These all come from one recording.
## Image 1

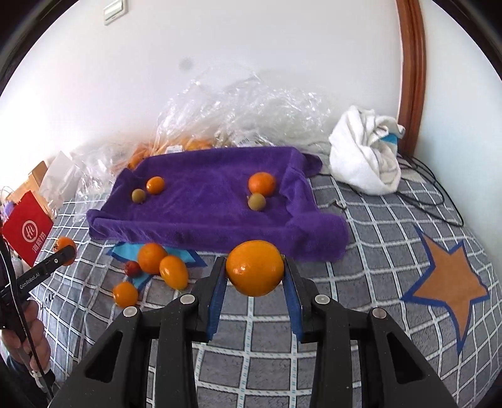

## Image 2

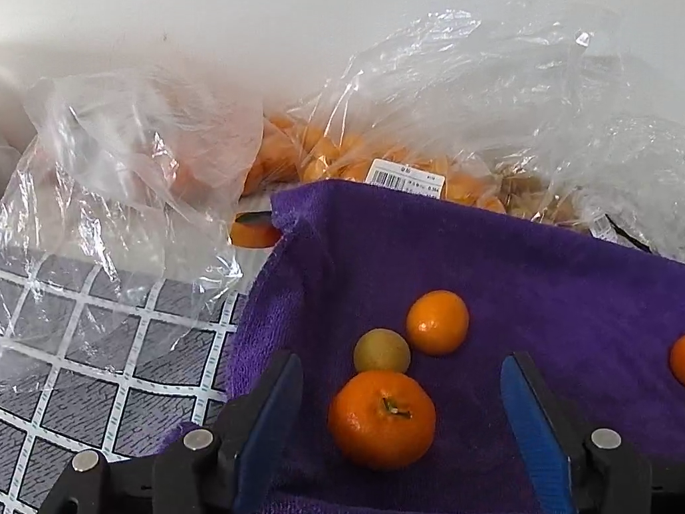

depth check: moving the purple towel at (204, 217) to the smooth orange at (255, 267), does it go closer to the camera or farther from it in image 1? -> Closer
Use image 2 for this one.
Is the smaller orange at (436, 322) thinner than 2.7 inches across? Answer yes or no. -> Yes
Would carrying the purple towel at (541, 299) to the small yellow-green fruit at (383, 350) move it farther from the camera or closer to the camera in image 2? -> Closer
